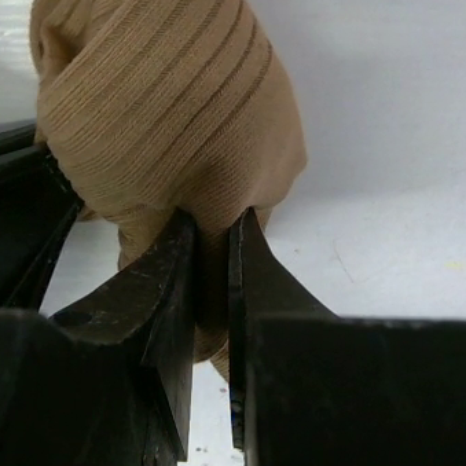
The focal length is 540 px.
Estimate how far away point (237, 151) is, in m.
0.13
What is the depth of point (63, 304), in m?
0.19
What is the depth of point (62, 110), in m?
0.13
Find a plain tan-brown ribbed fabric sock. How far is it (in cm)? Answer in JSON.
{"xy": [167, 109], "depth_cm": 12.4}
